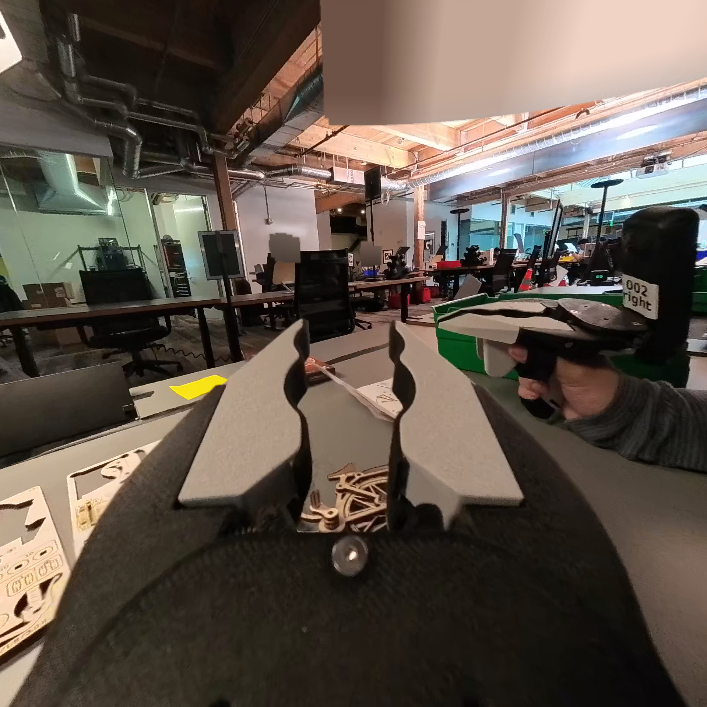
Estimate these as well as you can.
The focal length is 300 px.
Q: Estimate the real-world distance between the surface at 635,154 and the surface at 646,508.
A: 7.26 m
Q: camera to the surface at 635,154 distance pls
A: 4.86 m
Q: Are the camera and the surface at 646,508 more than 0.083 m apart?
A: Yes
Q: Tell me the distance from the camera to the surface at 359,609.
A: 0.04 m
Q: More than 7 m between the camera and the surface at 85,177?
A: No
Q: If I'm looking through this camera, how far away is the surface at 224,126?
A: 4.15 m
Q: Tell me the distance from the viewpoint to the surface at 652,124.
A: 4.31 m
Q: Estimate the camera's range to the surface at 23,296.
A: 4.29 m
